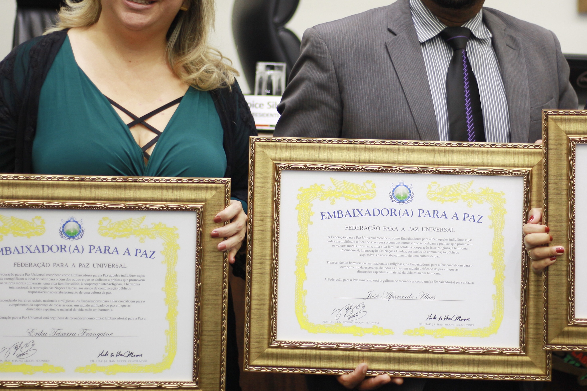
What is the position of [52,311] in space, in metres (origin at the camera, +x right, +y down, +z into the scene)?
(-0.38, 0.18, 1.21)

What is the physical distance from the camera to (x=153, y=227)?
1182 millimetres

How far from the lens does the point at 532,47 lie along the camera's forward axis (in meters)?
1.32

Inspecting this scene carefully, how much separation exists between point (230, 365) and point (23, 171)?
0.50m

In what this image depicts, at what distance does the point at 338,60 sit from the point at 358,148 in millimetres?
220

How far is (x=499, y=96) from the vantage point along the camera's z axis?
126 centimetres

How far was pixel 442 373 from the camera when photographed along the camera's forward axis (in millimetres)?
1138

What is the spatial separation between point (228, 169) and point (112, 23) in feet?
1.12

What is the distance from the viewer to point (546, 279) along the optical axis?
111 cm

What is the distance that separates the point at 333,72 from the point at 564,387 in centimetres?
112

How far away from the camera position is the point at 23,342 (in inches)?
47.8

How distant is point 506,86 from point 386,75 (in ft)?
0.75

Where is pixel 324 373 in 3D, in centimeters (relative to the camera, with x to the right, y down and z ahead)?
(5, 28, 116)

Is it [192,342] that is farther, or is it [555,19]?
[555,19]

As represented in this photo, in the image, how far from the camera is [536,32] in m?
1.34

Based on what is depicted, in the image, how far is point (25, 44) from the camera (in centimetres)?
135

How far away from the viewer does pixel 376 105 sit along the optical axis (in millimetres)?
1245

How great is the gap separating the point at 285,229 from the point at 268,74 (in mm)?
1312

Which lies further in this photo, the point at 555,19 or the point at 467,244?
the point at 555,19

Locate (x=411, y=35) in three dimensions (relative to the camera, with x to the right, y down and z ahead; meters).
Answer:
(0.22, -0.30, 1.28)
